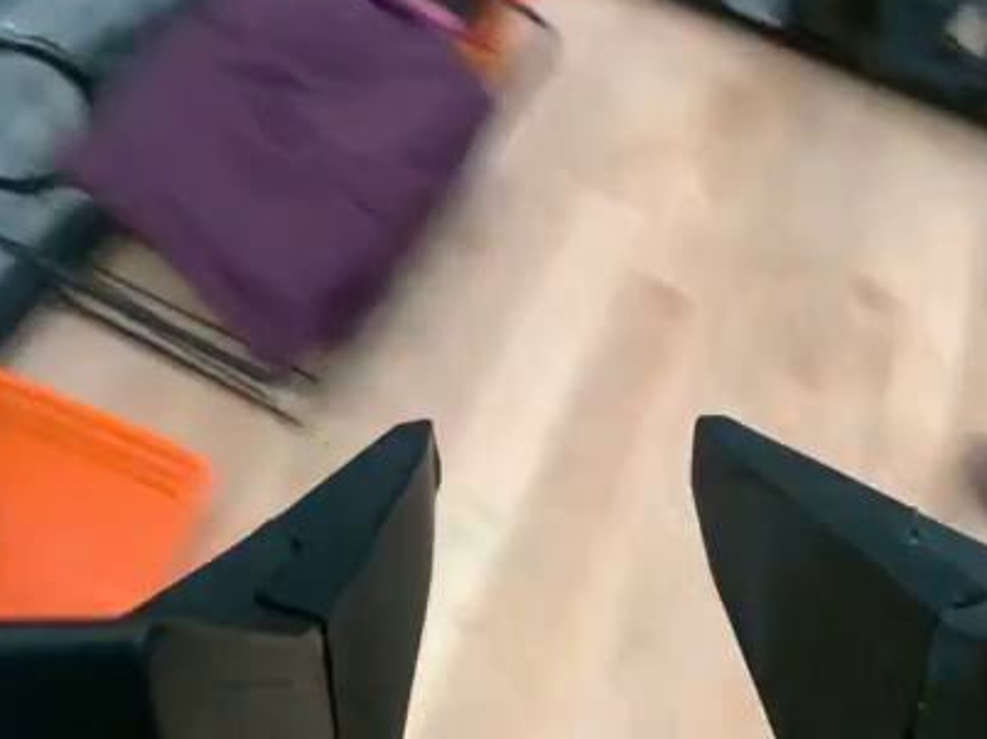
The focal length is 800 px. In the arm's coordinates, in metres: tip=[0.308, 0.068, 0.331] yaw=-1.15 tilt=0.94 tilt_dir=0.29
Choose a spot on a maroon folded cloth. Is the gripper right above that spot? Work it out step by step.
Maroon folded cloth: at (278, 126)
Going straight down, the gripper lands at: (405, 713)
Error right in the image ≈ -0.094 m
Error up in the image ≈ 0.289 m
Image right, in the arm's axes = (cos(yaw), sin(yaw)) = (cos(-1.15), sin(-1.15)) = (0.408, -0.913)
Image up, in the arm's axes = (-sin(yaw), cos(yaw)) = (0.913, 0.408)
Move = error right * image right + error up * image up = -0.094 * (0.408, -0.913) + 0.289 * (0.913, 0.408) = (0.226, 0.204) m
New position = tip + move = (0.308, 0.068) + (0.226, 0.204) = (0.534, 0.272) m
Distance to move = sqrt(0.226^2 + 0.204^2) = 0.304 m
Lined up (within 0.02 m)? 0.304 >= 0.02, so no
